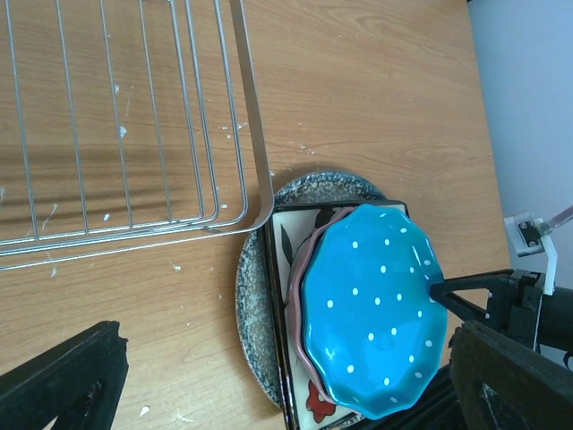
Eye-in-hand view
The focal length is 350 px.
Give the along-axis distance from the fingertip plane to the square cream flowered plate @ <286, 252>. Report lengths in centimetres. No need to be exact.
21 cm ahead.

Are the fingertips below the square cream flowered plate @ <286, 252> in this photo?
Yes.

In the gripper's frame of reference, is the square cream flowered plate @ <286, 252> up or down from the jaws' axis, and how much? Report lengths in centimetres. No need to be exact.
Shift 10 cm down.

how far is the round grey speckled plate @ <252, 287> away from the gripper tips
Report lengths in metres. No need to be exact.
I estimate 0.24 m.

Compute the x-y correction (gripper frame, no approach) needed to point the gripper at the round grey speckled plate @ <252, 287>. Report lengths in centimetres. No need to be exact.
It's 3 cm left and 13 cm down in the gripper's frame.

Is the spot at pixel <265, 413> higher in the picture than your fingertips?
No.

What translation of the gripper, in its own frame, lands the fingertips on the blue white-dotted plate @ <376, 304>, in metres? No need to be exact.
In the end effector's own frame, reaching the blue white-dotted plate @ <376, 304> takes a move of 0.09 m right, 0.15 m down and 0.21 m forward.

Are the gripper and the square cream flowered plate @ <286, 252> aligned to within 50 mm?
No.

